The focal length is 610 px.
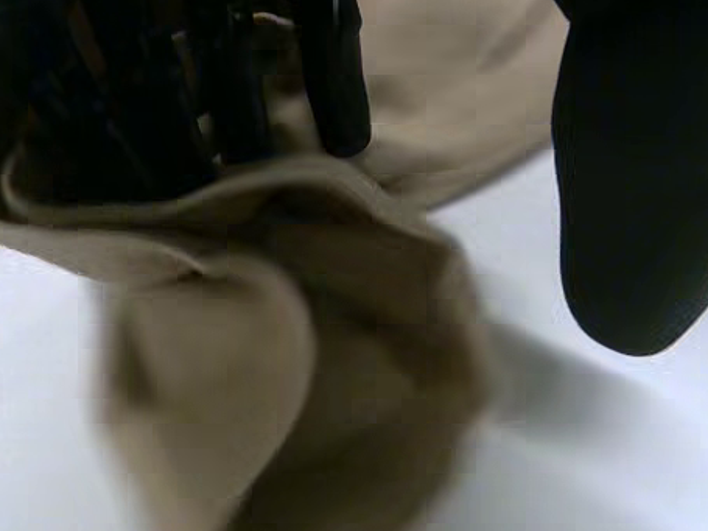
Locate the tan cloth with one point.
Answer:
(297,394)

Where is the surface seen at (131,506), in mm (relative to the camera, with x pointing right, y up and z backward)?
(-61, -67, -162)

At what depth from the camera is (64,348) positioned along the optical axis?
19.7 cm

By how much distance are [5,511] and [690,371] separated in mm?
200

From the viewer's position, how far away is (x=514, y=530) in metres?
0.152

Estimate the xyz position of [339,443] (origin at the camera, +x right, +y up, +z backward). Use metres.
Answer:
(-0.004, -0.048, -0.161)

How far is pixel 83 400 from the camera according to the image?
0.602 feet

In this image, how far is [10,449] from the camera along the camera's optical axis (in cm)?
17.5

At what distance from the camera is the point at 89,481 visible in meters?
0.167

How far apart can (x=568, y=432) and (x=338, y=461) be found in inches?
2.51

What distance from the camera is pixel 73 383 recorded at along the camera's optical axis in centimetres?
18.8

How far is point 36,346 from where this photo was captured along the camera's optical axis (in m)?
0.199

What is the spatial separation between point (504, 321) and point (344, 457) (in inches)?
2.66

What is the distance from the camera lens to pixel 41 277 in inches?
8.61
